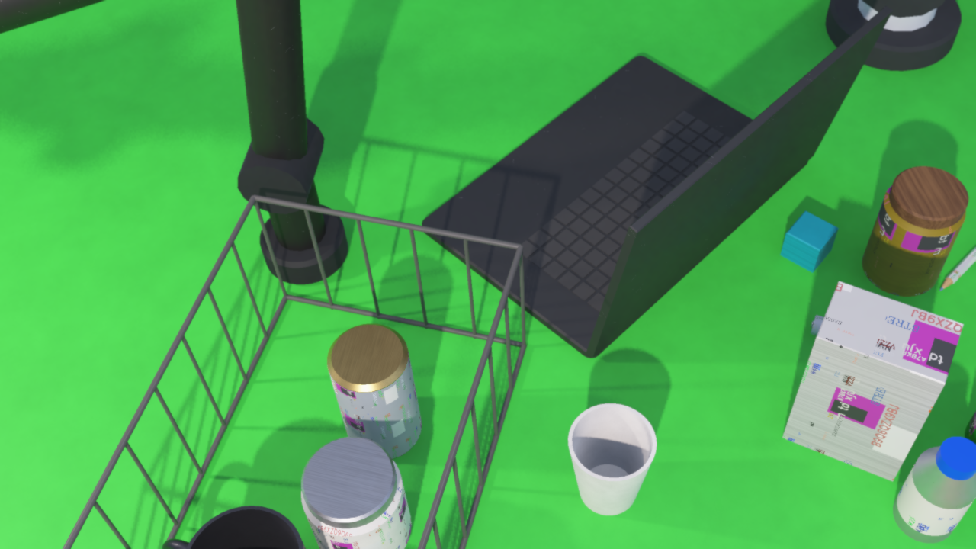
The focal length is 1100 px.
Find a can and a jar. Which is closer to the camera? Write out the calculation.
Can: pixel (376, 386), depth ≈ 86.5 cm
Jar: pixel (915, 231), depth ≈ 96.6 cm
Compare the depths: 86.5 < 96.6
Answer: can
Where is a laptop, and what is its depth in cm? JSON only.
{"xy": [623, 174], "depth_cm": 113.5}
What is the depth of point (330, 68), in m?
1.275
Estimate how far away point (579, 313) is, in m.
1.032
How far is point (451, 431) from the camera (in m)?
0.974
